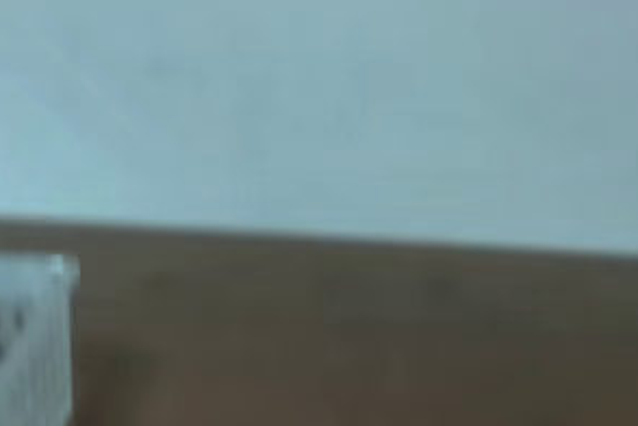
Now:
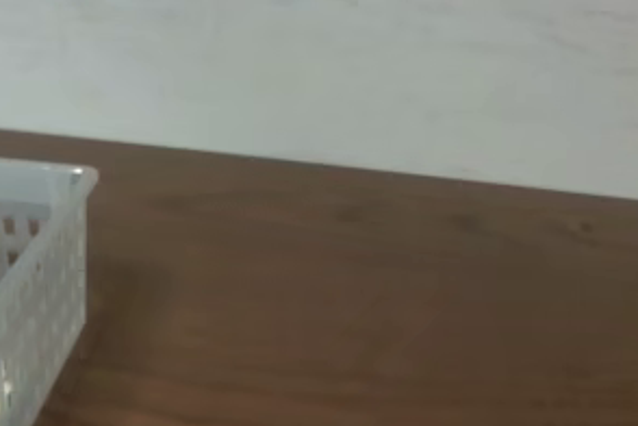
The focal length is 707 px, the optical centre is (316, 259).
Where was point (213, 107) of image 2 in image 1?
[192, 187]
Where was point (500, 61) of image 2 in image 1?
[465, 130]
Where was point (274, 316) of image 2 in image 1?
[257, 393]
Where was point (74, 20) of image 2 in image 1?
[55, 112]
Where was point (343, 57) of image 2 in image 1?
[315, 134]
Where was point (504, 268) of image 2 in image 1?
[481, 331]
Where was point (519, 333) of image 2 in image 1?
[498, 396]
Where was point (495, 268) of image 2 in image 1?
[472, 331]
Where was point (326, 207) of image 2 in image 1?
[306, 279]
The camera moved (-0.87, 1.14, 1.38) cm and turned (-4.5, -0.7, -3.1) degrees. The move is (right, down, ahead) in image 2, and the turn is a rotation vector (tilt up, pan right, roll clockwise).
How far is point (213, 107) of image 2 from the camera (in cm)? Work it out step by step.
Match in image 1: (192, 187)
Lens distortion: small
With the camera's turn undone = (192, 187) rotated by (4.5, 0.7, 3.1) degrees = (205, 124)
Disparity in y = 124 - 107 = 17 px
Pixels from centre = 124 - 259 = -135 px
Depth = (focal length · move down - pixels from centre · move ahead) / disparity = (707 · 1.14 - (-135) · 1.38) / 17 = (805.98 - (-186.3)) / 17 = 992.28 / 17 = 58.4 cm
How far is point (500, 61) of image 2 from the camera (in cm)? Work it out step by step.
Match in image 1: (465, 130)
Lens distortion: small
With the camera's turn undone = (465, 130) rotated by (4.5, 0.7, 3.1) degrees = (485, 80)
Disparity in y = 80 - 61 = 19 px
Pixels from centre = 80 - 259 = -179 px
Depth = (focal length · move down - pixels from centre · move ahead) / disparity = (707 · 1.14 - (-179) · 1.38) / 19 = (805.98 - (-247.02)) / 19 = 1053 / 19 = 55.4 cm
